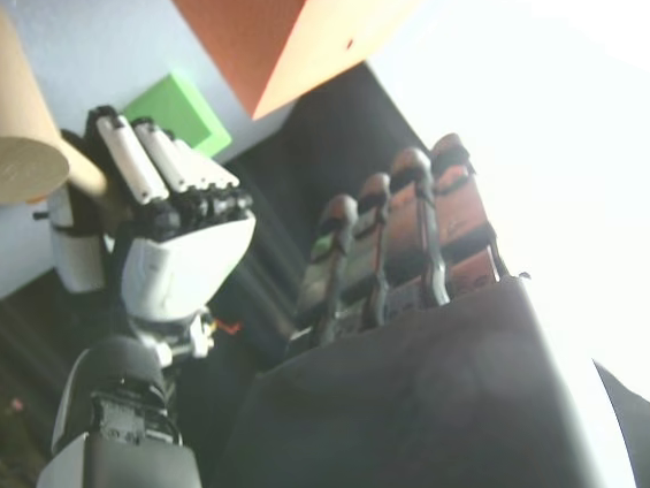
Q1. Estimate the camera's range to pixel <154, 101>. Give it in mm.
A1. 346

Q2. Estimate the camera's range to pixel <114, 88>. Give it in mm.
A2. 310

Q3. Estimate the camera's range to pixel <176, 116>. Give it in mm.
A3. 346

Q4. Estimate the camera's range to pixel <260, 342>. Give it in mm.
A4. 775

